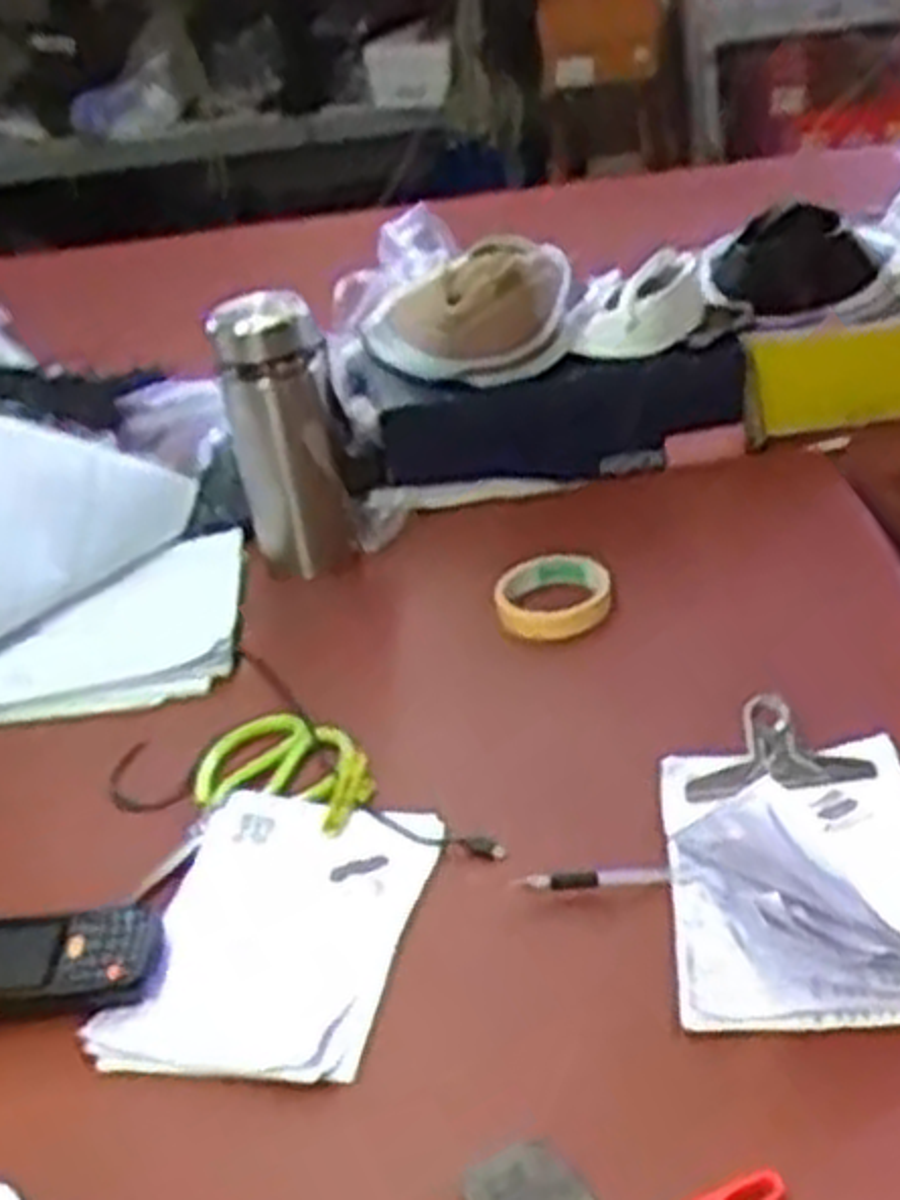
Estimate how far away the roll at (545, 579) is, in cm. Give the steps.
Edge pixels: (492, 598), (613, 598)
Real span ≈ 9.2 cm
Span in the image = 613 − 492 = 121 px
Focal length ≈ 1520 px
Depth = focal length × real span ÷ span in the image = 1520 × 9.2 ÷ 121 = 115.6 cm
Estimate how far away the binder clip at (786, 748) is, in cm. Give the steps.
Edge pixels: (684, 791), (875, 765)
Real span ≈ 12.0 cm
Span in the image = √((875 − 684)² + (791 − 765)²) = 193 px
Depth = focal length × real span ÷ span in the image = 1520 × 12.0 ÷ 193 = 94.5 cm
